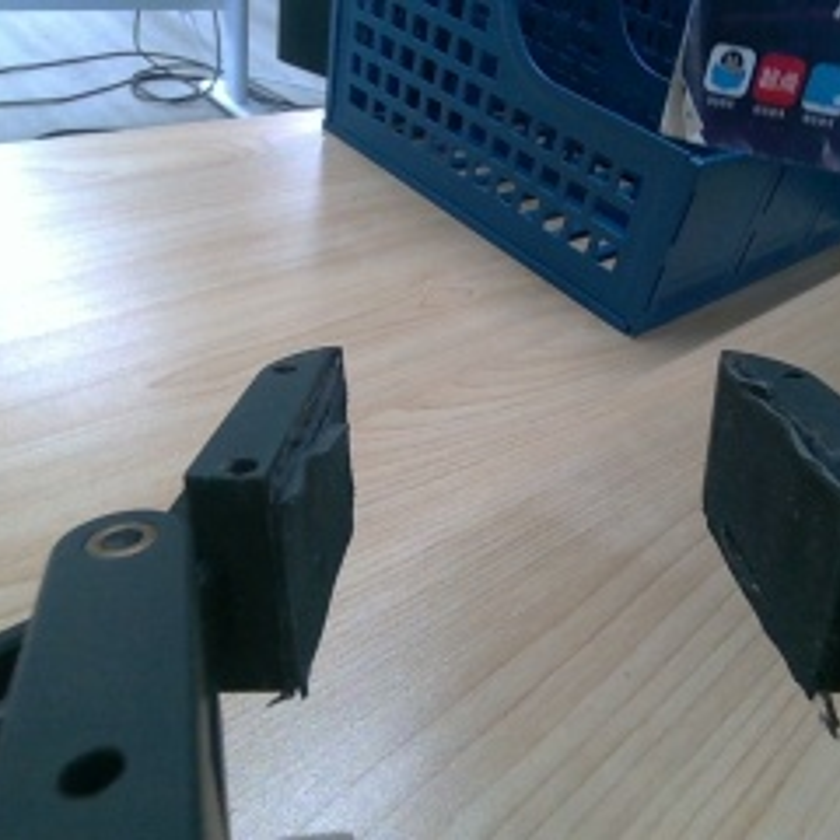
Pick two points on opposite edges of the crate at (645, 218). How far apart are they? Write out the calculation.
Actual size: about 13.3 cm
Edges: (504, 251), (639, 50)
Apparent size = sqrt((639 - 504)^2 + (251 - 50)^2) = 242 px
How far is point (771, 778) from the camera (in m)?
0.207
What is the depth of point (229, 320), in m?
0.312
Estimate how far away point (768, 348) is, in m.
0.384
